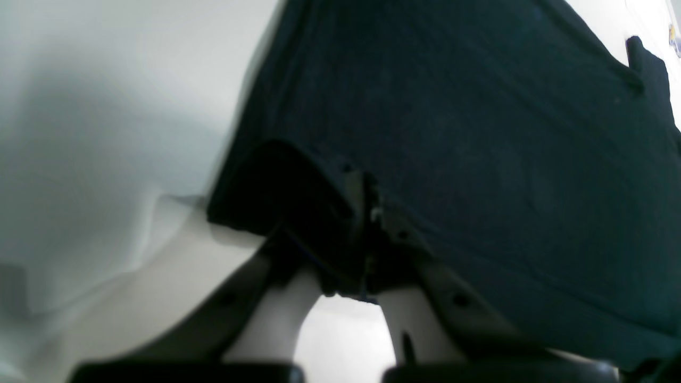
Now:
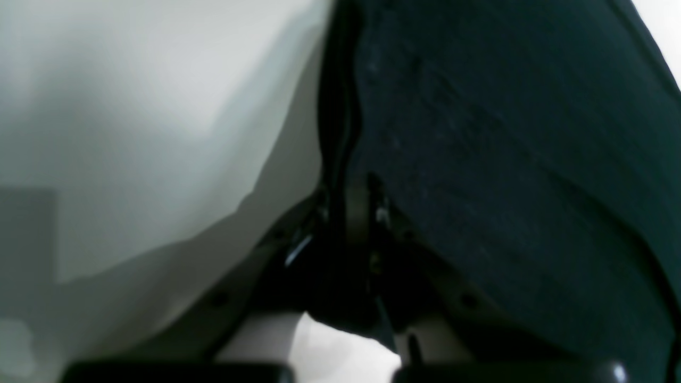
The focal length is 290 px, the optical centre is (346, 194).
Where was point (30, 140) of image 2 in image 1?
[50, 78]
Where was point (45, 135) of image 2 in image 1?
[60, 75]
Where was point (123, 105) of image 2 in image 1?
[114, 57]
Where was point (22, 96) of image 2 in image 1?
[44, 49]
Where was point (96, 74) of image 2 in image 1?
[94, 36]
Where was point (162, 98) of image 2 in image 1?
[141, 53]
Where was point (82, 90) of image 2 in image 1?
[85, 46]
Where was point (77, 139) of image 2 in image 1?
[83, 78]
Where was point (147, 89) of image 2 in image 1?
[130, 47]
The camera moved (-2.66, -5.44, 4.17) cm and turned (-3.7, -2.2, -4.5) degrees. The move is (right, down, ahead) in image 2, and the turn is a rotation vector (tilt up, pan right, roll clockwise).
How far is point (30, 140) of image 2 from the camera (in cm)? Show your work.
Same point in image 1: (50, 78)
Lens distortion: too large to triangulate
Depth ≈ 8.7 cm
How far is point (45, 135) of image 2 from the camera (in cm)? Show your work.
Same point in image 1: (60, 75)
Lens distortion: small
Without the rotation = (60, 75) rotated by (3.7, 2.2, 4.5) degrees = (84, 35)
Shift in y = 35 − 135 = -100 px
Pixels from centre = 35 − 194 = -159 px
Depth = (focal length × move down − pixels from centre × move ahead) / shift = (290 × (-5.44) − (-159) × 4.17) / (-100) = (-1577.6 − (-663.03)) / (-100) = -914.57 / (-100) = 9.1 cm
